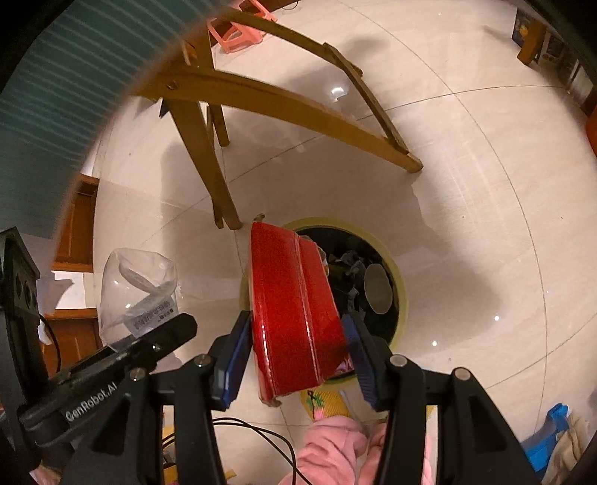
Input: Find the red box and give the pixel.
Output: (294,305)
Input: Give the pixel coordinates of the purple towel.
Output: The camera can't see the purple towel from here.
